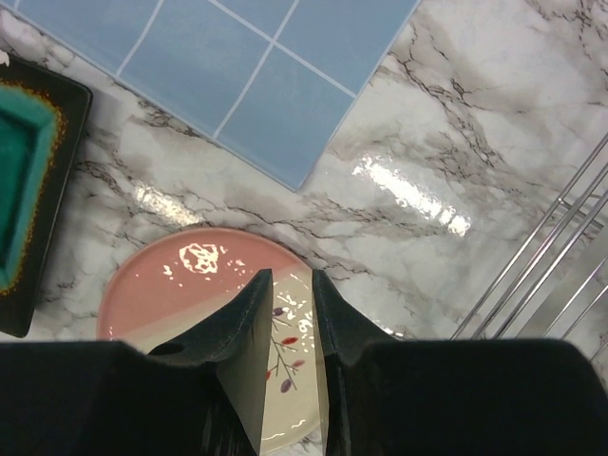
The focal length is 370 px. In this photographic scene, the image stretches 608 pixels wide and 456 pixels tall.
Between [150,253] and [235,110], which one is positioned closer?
[235,110]

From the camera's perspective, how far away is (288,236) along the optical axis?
0.973 ft

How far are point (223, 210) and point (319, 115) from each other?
0.104 metres

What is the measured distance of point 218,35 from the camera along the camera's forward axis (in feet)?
0.867

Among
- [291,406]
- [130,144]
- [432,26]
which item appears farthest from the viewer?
[291,406]

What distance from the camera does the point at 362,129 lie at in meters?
0.276

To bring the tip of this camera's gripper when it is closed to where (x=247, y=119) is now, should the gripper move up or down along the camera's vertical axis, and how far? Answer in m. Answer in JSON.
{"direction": "up", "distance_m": 0.101}

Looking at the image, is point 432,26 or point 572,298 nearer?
point 432,26

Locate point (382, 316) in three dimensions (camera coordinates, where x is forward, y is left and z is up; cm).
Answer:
(30.8, -6.3, -7.2)

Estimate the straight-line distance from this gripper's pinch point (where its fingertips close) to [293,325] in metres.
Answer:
0.167

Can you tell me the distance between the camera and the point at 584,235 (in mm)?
286

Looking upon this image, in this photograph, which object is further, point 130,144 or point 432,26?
point 130,144

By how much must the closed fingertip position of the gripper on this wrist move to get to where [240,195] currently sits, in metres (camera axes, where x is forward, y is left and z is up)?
(0.142, 0.045, 0.047)

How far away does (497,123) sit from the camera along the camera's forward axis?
10.65 inches

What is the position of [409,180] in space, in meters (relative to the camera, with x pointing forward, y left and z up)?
(0.283, -0.078, 0.037)

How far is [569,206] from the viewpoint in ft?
0.922

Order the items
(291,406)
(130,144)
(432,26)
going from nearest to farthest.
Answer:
(432,26)
(130,144)
(291,406)

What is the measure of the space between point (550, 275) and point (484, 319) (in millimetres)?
62

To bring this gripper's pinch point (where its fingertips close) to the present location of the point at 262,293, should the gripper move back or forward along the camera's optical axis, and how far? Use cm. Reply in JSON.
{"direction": "back", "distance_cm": 2.6}

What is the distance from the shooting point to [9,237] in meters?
0.292

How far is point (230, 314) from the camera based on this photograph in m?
0.098

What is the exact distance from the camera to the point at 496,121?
0.886 ft

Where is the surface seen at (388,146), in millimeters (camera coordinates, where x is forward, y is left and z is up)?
(278, -61, 62)

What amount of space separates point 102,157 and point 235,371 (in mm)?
268

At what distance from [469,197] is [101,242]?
0.297 metres

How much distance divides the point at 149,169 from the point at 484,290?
28.3 centimetres

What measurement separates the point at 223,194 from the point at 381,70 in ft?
0.488
